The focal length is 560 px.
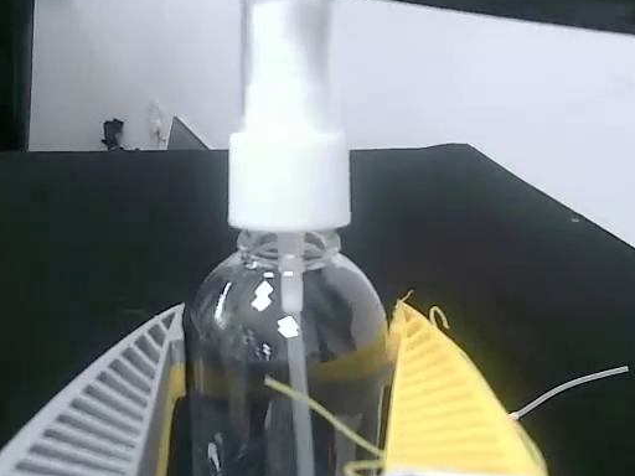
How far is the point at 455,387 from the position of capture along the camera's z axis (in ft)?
0.336

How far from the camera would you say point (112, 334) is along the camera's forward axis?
32.4 cm

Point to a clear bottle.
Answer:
(285, 441)

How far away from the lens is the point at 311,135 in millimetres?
105

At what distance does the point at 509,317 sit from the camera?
478mm

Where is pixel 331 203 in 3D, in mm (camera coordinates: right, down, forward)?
(3, -7, 109)

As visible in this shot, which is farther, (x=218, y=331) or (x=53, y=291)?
(x=53, y=291)

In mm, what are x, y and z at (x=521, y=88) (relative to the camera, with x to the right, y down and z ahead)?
(258, -190, 742)

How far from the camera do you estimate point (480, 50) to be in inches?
30.54

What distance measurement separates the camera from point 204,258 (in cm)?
42.1

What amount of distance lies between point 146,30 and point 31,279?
1082 millimetres

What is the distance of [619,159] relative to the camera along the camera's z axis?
67.0 centimetres

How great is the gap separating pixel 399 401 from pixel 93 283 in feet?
0.984

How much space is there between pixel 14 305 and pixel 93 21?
130.2 cm

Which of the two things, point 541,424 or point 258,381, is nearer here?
point 258,381

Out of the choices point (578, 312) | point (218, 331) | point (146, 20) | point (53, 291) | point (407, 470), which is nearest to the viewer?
point (407, 470)

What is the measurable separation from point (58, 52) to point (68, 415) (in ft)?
5.369

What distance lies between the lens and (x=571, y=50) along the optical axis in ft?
2.269
